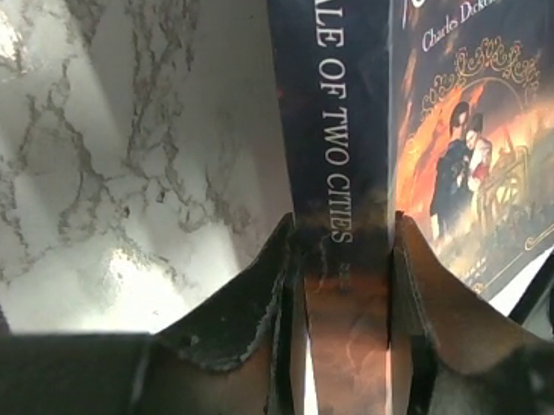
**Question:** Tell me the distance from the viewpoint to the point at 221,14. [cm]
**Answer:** Approximately 13.0 centimeters

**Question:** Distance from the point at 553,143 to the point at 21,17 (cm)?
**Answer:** Approximately 17.8 centimeters

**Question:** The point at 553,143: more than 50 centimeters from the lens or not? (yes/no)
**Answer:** No

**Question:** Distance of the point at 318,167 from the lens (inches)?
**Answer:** Approximately 3.9 inches

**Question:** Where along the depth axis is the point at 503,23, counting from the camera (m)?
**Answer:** Approximately 0.158 meters

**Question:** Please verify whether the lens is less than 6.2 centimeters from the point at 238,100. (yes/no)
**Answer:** No

